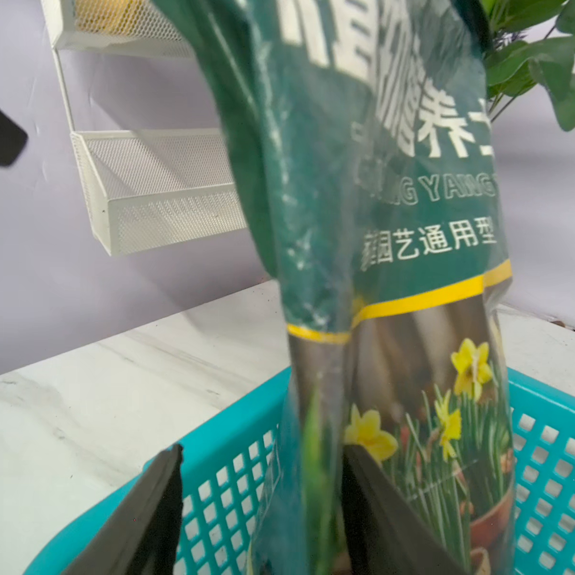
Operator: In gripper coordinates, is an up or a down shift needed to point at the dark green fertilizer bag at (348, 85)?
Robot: up
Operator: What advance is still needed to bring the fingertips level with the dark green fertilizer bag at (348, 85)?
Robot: 0.016 meters
